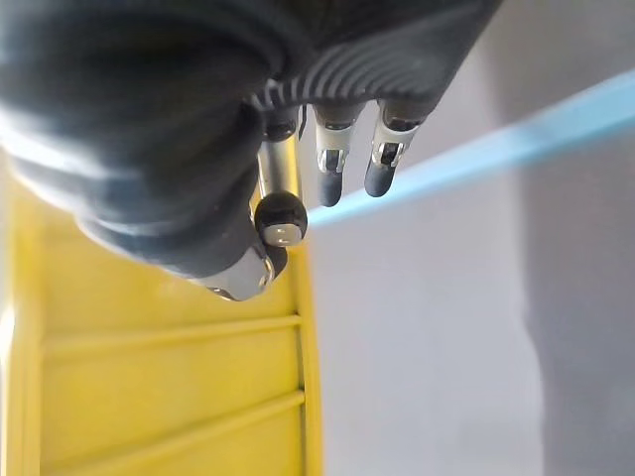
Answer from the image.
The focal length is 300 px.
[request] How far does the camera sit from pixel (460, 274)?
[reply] approximately 448 millimetres
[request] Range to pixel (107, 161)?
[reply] approximately 48 millimetres
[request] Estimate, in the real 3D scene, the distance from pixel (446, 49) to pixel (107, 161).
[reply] approximately 73 millimetres
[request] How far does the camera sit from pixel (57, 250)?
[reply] approximately 130 millimetres
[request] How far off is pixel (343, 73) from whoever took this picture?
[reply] approximately 68 millimetres
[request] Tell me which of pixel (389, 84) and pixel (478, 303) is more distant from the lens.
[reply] pixel (478, 303)
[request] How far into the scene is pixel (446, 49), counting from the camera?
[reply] approximately 67 millimetres
